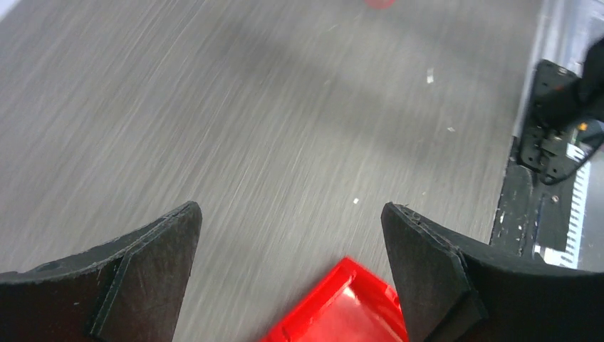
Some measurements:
* **distance between the spot at <212, 122> and the spot at <567, 245> (inches):** 20.3
* **the spot at <156, 22> camera range (inches):** 16.8
* **the spot at <454, 309> z distance from camera (inches):** 3.3
* **distance from camera to the spot at <212, 122> (inches):** 15.7
* **camera depth of the spot at <567, 245> (inches):** 16.8
* **depth at the spot at <184, 98> (inches):** 15.8
* **the spot at <530, 205> range from camera (inches):** 17.1
